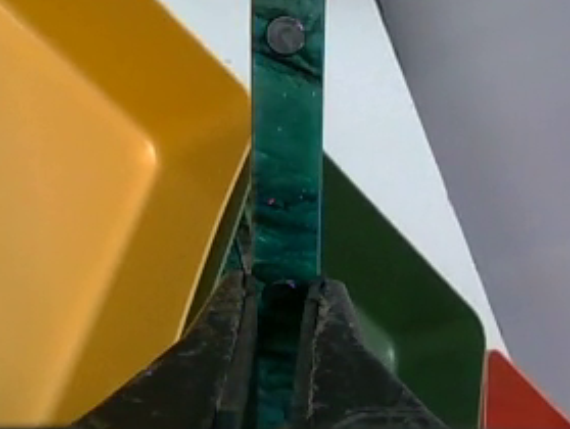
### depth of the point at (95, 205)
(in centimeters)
32.6 cm

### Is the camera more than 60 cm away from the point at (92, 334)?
no

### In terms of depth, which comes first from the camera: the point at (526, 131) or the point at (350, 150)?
the point at (350, 150)

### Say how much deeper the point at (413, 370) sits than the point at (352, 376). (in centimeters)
34.7 cm

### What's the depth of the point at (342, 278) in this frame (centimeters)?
42.8 cm

